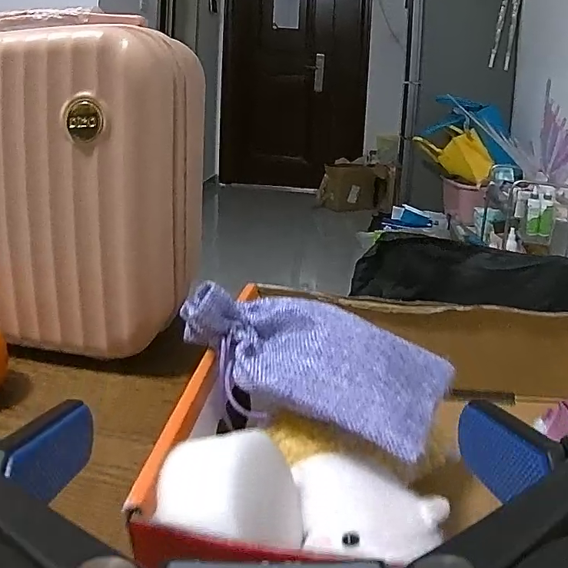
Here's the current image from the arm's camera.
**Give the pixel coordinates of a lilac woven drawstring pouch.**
(320, 373)

